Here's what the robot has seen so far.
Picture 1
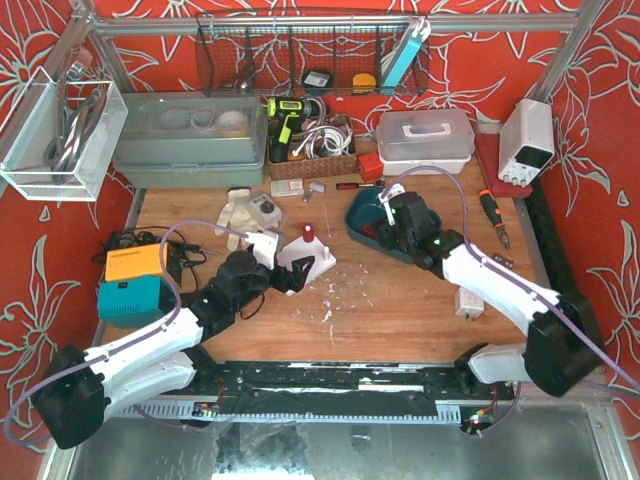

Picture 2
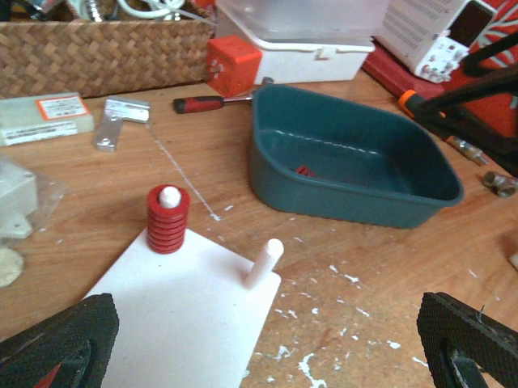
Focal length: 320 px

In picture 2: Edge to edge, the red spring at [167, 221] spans 0.03 meters.
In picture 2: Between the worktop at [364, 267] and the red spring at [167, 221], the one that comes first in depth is the red spring.
